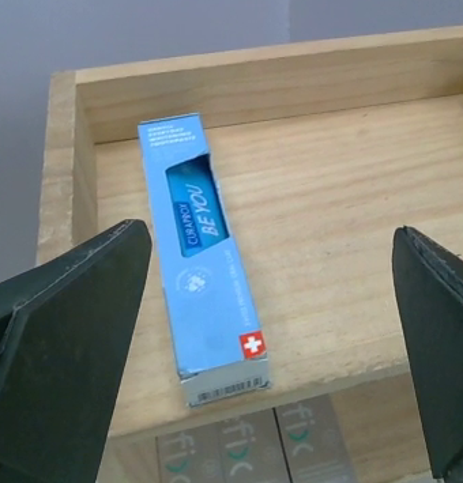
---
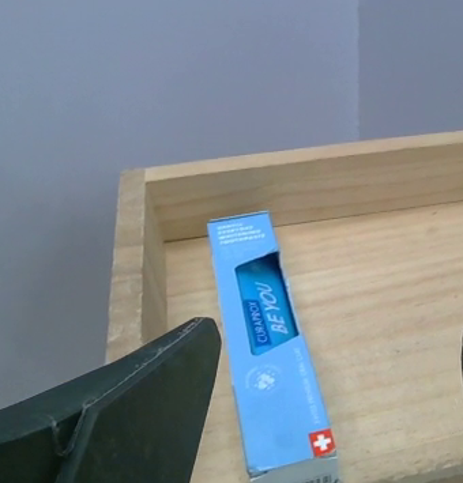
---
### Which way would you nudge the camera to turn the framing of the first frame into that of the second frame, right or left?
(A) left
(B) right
A

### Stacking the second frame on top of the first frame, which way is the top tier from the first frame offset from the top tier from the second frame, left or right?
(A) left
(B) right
A

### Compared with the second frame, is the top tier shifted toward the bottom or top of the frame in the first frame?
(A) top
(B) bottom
A

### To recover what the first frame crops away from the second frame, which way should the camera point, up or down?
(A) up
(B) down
A

